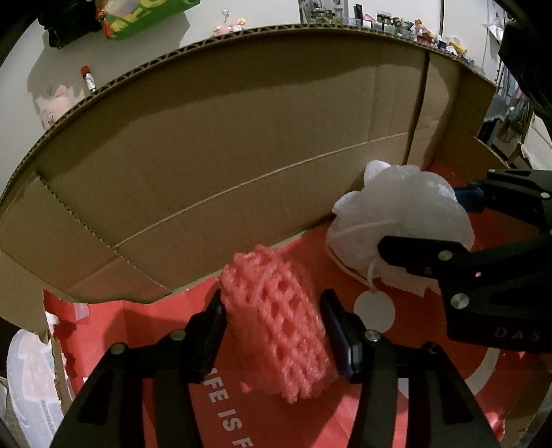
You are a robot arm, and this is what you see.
| viewer distance to the surface at x=101, y=287 | 11.0 centimetres |
| direct distance the surface at x=256, y=302–the surface at x=101, y=287 | 11.7 centimetres |
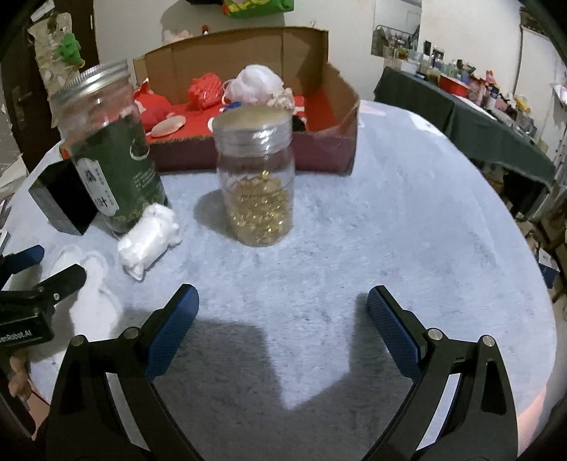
| viewer distance to the surface at x=361, y=337 | 9.9 centimetres |
| direct distance the surface at x=361, y=337–the surface at x=446, y=159 | 27.4 centimetres |
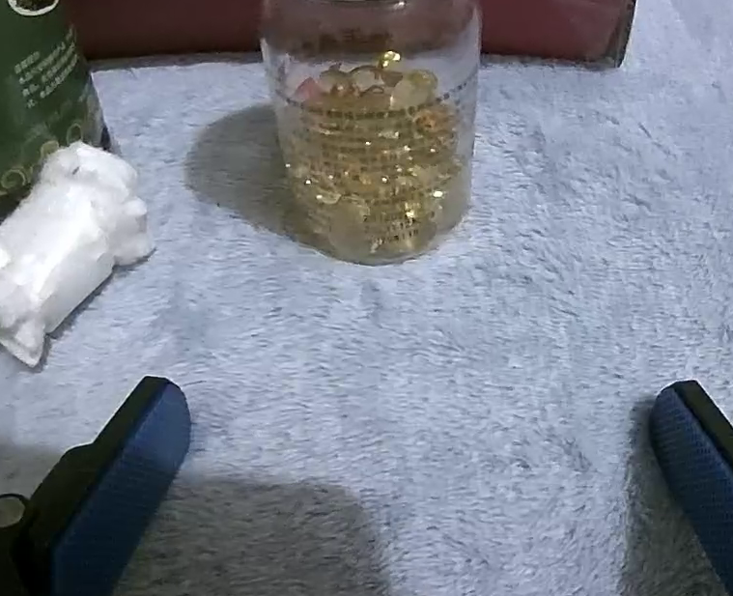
| viewer distance to the surface at x=391, y=46 | 9.3 centimetres |
| direct distance the surface at x=260, y=232–the surface at x=391, y=46 | 6.2 centimetres |
